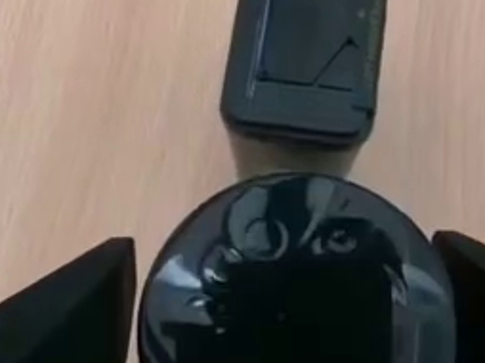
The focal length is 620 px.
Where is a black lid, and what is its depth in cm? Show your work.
Pixel: (295, 342)
Edges: (138, 332), (453, 332)
Size in the image = 453 − 138 = 315 px
Physical size ≈ 4.4 cm
Depth = focal length × physical size / size in the image = 620 × 4.4 / 315 = 8.7 cm
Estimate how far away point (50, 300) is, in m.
0.076
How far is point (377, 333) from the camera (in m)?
0.084
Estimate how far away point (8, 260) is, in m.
0.200
